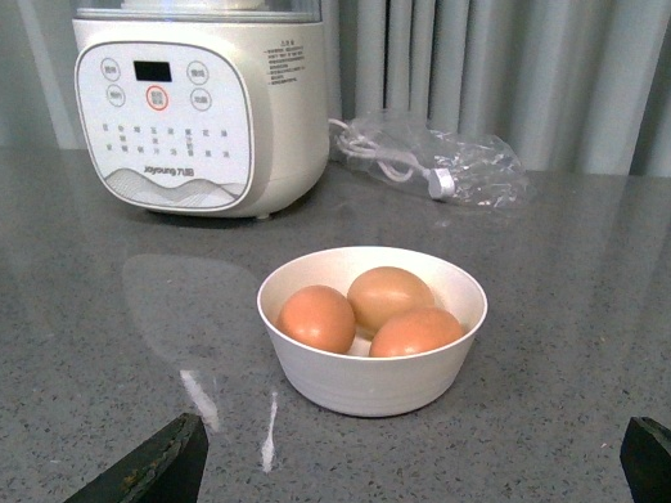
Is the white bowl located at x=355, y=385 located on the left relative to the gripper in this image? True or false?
True
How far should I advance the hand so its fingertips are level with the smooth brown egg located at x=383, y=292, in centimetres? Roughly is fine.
18 cm
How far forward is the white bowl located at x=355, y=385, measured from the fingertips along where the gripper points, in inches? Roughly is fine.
4 in
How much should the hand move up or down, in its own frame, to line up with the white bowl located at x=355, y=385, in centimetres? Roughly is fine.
Down: 7 cm
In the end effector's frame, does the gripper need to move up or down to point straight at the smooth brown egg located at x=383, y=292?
Down
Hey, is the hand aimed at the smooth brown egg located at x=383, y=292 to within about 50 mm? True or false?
False
